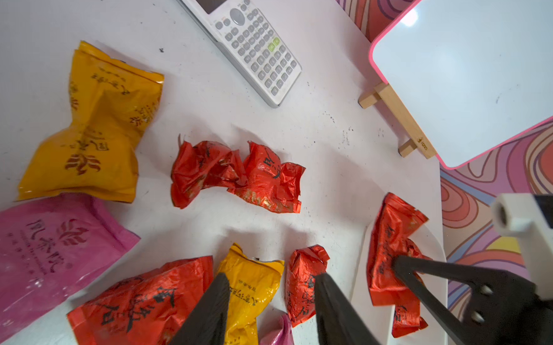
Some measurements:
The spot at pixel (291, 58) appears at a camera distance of 27.9 cm.
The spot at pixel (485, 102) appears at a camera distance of 37.9 cm.
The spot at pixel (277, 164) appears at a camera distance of 22.3 cm.
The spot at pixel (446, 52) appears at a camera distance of 32.8 cm.
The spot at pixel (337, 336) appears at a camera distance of 6.8 cm.
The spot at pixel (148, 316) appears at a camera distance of 13.6 cm.
